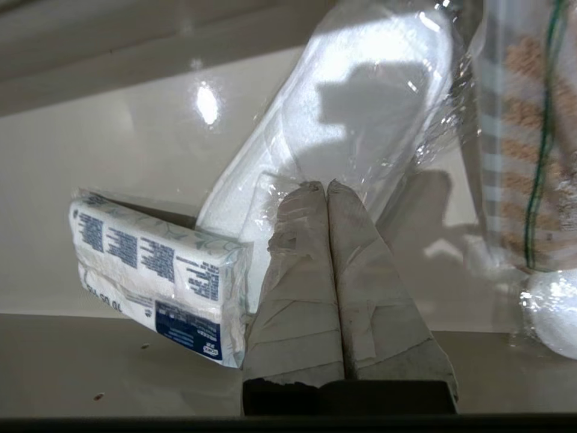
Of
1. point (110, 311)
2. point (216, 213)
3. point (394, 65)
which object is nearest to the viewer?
point (394, 65)

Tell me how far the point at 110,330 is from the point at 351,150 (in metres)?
0.319

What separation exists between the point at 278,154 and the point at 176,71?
11.0cm

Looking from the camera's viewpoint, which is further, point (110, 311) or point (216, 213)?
point (110, 311)

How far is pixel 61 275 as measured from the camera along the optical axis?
0.447 metres

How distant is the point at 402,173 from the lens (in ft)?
0.870

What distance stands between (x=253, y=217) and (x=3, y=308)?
1.376 ft

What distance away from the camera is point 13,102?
1.231 feet

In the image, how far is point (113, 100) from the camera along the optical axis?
1.095ft

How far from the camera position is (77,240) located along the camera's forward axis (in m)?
0.368

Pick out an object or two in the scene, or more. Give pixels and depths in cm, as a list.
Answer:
- tissue packet (157, 271): 31.9 cm

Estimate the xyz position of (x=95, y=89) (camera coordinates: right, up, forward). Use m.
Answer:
(-0.168, 0.111, 0.335)

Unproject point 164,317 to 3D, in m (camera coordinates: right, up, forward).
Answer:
(-0.105, -0.086, 0.328)

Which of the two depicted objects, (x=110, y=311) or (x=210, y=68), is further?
(x=110, y=311)

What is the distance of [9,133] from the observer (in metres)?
0.394

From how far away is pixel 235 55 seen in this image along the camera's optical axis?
28.2 cm

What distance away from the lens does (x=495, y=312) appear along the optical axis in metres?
0.279

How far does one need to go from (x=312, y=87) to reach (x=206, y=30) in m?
0.097
